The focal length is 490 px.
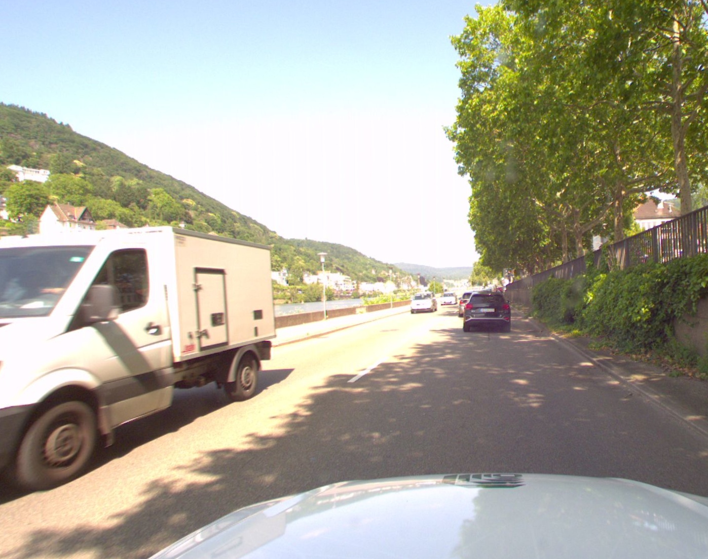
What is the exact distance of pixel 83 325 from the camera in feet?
18.0

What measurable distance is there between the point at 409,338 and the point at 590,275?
20.0 ft

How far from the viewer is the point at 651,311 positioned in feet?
26.4

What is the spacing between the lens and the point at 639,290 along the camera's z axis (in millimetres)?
7954

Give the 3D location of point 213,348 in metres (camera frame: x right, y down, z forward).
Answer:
(-1.76, 0.91, 7.23)

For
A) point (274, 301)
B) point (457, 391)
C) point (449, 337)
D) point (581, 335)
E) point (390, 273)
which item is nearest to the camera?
point (457, 391)

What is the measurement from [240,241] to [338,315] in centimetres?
2599

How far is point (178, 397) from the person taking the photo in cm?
647

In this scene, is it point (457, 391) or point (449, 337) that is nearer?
point (457, 391)

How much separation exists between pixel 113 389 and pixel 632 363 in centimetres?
774

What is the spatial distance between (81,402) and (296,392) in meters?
3.41

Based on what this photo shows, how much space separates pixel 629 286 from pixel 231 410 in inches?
285

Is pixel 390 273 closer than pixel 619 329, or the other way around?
pixel 619 329

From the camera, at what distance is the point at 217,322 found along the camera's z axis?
7267 mm

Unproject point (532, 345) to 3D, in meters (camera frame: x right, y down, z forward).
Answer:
(4.94, 1.79, 12.79)

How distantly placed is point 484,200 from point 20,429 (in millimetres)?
34046

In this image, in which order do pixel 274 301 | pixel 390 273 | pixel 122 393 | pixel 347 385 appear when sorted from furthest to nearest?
pixel 390 273
pixel 274 301
pixel 347 385
pixel 122 393

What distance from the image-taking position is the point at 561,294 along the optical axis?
15758 mm

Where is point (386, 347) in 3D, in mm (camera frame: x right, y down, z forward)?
(1019, 1894, 14153)

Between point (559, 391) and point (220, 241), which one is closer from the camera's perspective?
point (559, 391)

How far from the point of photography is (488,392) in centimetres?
712

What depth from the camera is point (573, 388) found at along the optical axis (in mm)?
6948

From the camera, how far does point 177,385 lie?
640 centimetres
